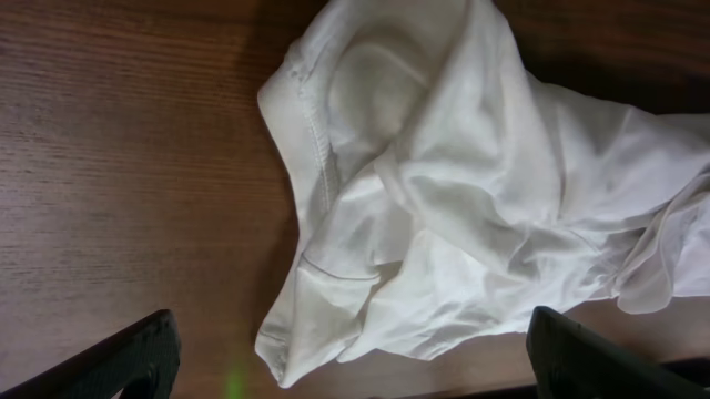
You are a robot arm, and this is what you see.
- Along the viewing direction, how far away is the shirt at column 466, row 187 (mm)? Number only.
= 151
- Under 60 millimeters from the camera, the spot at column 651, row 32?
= No.
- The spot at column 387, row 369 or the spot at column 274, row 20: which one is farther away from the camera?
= spot at column 387, row 369
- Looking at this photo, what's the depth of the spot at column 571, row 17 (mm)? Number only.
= 146
